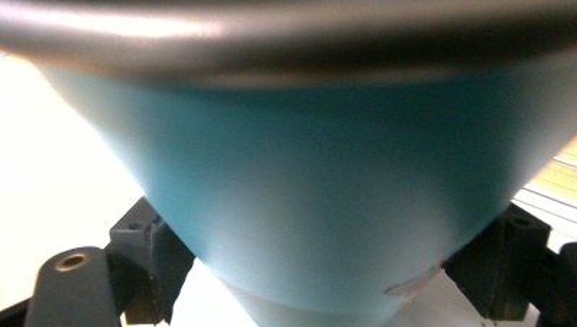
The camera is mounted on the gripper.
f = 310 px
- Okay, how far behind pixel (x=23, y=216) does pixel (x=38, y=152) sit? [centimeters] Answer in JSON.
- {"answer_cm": 3}
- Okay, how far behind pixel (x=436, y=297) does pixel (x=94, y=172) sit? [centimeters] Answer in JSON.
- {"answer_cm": 5}
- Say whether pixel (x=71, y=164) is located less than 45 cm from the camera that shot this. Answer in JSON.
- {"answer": true}
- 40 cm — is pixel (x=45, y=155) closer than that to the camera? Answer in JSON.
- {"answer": true}
